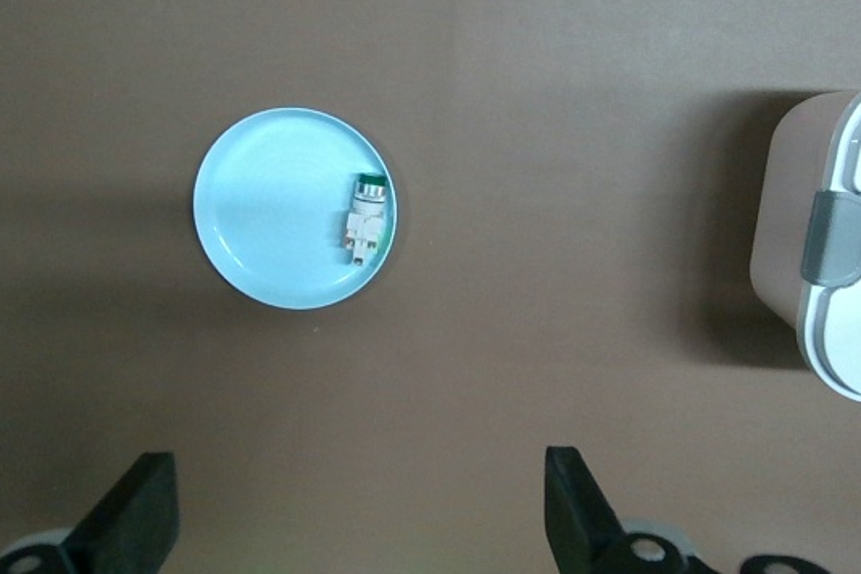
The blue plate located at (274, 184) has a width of 185 millimetres.
